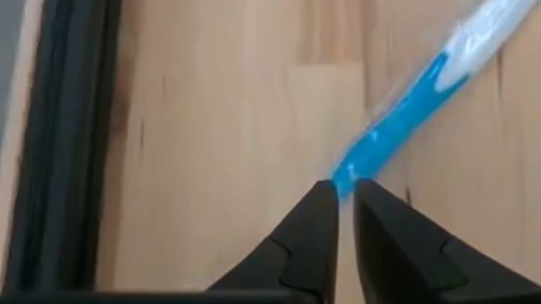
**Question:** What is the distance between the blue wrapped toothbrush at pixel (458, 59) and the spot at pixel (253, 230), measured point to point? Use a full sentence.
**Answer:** The blue wrapped toothbrush at pixel (458, 59) and the spot at pixel (253, 230) are 8.6cm apart.

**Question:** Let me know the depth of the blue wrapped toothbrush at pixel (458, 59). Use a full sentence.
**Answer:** The camera is separated from the blue wrapped toothbrush at pixel (458, 59) by 13.7cm.

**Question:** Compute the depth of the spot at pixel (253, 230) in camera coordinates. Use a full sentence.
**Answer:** Along the camera's viewing axis, the spot at pixel (253, 230) is 15.1cm out.

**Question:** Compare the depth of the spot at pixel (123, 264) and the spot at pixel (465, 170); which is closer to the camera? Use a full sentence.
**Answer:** Between the spot at pixel (123, 264) and the spot at pixel (465, 170), the one more in the foreground is the spot at pixel (465, 170).

